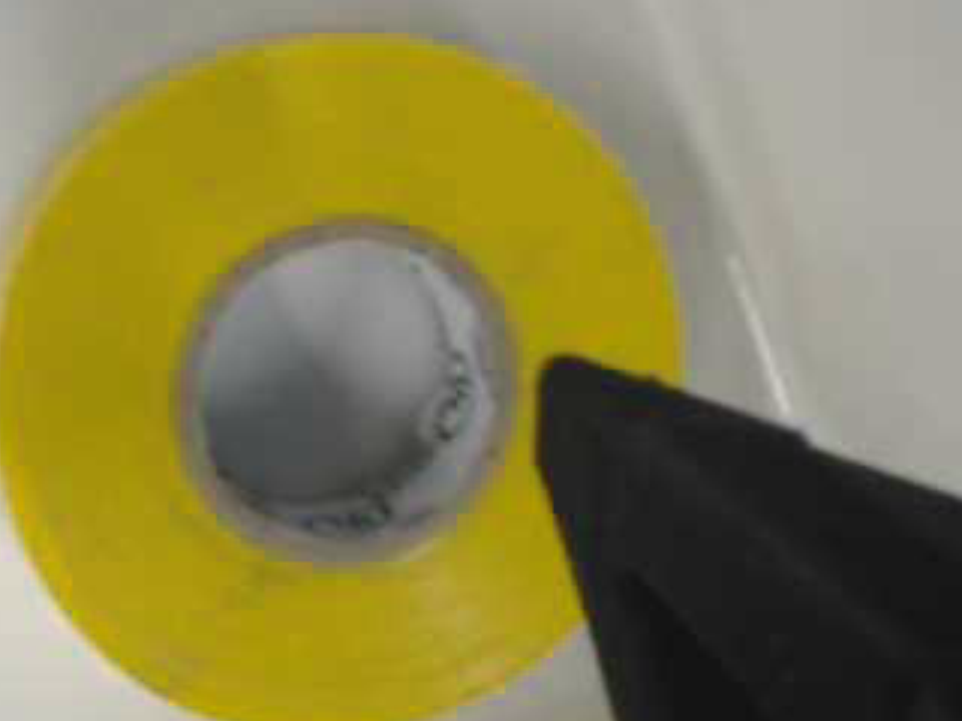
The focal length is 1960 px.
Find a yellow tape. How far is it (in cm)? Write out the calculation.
Location: (341, 383)
Edge pixels: (191, 708), (453, 49)
Size in the image = sqrt((453 - 191)**2 + (708 - 49)**2) = 709 px
Real size ~ 7.4 cm
Distance = focal length * real size / size in the image = 1960 * 7.4 / 709 = 20.5 cm
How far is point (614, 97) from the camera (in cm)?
22.5
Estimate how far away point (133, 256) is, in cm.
19.9
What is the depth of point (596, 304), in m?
0.21
